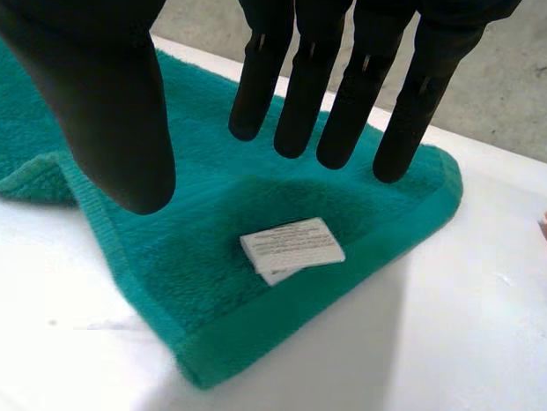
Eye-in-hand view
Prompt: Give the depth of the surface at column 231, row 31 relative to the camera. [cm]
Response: The surface at column 231, row 31 sits about 58.6 centimetres away.

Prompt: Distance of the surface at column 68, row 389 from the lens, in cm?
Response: Depth: 10.2 centimetres.

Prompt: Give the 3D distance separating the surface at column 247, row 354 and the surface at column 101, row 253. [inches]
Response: approx 3.0 inches

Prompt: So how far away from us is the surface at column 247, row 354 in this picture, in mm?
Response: Estimated at 125 millimetres.

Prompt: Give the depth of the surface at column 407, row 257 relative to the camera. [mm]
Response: 198 millimetres.

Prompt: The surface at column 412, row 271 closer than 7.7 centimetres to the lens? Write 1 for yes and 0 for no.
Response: 0

